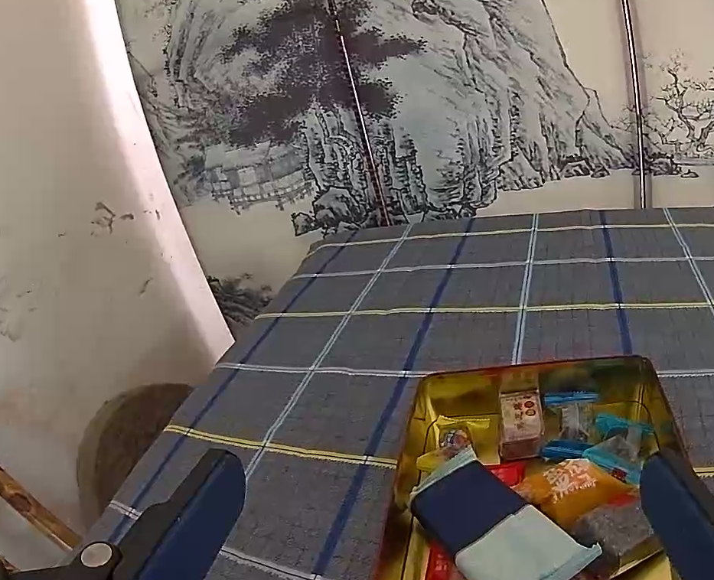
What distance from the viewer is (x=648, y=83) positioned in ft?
2.107

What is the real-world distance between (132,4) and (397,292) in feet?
2.885

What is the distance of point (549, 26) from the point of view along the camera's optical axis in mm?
656

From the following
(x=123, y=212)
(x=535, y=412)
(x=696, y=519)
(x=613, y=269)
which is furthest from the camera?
(x=123, y=212)

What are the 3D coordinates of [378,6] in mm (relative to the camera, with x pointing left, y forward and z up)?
(-17, 719, 495)

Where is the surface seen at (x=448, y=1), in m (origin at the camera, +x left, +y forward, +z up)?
(-0.133, 0.684, 0.493)

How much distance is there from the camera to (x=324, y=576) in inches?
10.57

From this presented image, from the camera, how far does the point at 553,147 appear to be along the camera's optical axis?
75.8 centimetres

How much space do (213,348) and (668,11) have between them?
130.1 centimetres

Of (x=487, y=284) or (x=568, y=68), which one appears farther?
(x=568, y=68)

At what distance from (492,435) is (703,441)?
0.164m

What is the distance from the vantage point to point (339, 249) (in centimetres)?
78.5

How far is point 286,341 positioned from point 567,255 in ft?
1.201

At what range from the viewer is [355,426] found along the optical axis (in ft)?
1.286

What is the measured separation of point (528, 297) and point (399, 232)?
12.68 inches

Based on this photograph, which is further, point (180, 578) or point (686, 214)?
point (686, 214)

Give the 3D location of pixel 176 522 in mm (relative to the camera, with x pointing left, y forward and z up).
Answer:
(37, 79, -44)

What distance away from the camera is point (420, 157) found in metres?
0.841

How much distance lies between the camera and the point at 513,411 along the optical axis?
12.64 inches

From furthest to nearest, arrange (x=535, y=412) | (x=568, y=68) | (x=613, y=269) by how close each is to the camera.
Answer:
1. (x=568, y=68)
2. (x=613, y=269)
3. (x=535, y=412)

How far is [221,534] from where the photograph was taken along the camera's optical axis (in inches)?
3.65

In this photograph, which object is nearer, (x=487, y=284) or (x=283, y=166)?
(x=487, y=284)

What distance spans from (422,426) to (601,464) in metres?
0.128
